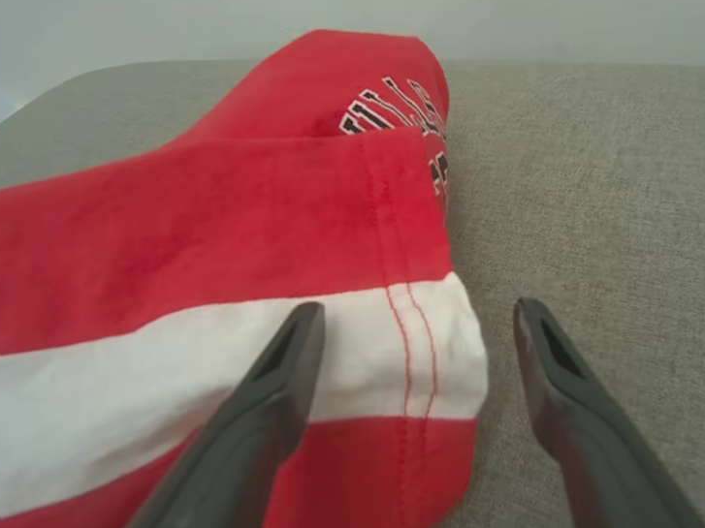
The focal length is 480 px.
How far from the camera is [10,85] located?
35.84 inches

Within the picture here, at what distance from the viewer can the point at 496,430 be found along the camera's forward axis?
12.3cm

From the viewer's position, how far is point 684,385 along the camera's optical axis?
4.44 inches

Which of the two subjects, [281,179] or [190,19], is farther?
[190,19]

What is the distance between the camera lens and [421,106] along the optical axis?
6.20 inches

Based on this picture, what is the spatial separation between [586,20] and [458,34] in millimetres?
109

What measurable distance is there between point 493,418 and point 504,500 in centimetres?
2.1

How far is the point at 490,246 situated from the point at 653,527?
0.116 meters

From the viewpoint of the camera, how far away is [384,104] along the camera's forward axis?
14.6 centimetres

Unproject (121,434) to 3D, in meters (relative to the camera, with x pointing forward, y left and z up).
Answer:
(0.107, 0.047, -0.036)

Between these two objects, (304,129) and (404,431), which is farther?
(304,129)

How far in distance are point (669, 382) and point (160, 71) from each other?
435mm

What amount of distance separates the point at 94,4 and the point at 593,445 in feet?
2.447

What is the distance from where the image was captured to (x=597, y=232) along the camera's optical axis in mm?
153

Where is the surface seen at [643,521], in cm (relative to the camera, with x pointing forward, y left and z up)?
(5.6, -3.8, -3.4)

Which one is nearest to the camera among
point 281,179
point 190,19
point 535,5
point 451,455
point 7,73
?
point 451,455

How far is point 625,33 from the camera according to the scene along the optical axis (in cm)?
33.0

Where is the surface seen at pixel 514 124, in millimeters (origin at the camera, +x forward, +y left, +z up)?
(210, -75, 65)

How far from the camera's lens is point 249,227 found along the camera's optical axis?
12.3cm

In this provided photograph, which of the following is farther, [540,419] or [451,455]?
[451,455]

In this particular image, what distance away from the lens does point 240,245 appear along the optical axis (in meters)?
0.121

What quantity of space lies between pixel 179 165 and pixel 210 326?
0.151ft

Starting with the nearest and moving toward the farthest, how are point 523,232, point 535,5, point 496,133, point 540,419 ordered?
point 540,419
point 523,232
point 496,133
point 535,5
